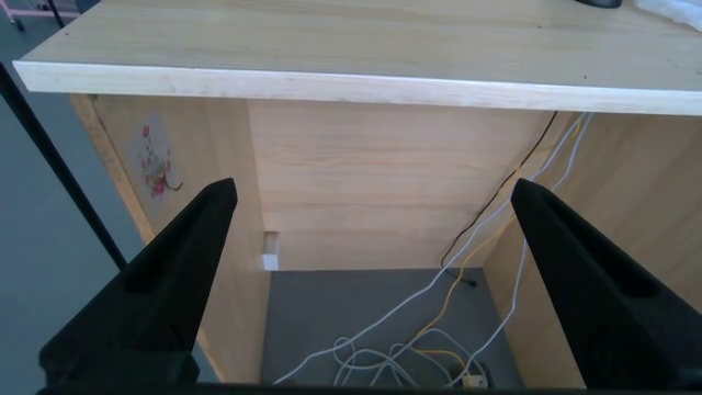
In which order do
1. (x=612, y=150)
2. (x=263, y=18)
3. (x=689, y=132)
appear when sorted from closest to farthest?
(x=263, y=18) < (x=689, y=132) < (x=612, y=150)

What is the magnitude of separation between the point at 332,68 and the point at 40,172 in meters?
1.705

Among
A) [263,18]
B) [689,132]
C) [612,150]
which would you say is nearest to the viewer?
[263,18]

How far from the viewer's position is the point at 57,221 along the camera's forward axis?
1322 millimetres

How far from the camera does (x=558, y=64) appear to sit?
263mm

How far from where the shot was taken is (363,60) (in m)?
0.246

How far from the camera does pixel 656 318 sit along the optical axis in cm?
7.6

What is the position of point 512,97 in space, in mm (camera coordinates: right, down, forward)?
(116, -77, 250)

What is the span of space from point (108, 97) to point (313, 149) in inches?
23.23

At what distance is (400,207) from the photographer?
1.014 metres

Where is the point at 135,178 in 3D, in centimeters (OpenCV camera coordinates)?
(-17.7, -2.4, 30.3)

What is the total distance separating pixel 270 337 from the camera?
3.420 ft

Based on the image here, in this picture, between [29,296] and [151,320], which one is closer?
[151,320]

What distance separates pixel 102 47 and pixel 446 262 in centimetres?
112.9

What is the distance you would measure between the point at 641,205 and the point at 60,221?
1729mm

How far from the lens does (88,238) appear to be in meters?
1.288

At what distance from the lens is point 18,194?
4.487 feet

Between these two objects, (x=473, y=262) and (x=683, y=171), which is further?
(x=473, y=262)

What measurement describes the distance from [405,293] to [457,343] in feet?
0.695

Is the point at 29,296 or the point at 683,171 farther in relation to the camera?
the point at 29,296

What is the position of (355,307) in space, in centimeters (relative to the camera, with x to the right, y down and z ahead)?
(2.7, 31.1, 111.7)

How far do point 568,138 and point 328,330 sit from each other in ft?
2.652

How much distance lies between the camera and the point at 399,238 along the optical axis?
1112 mm
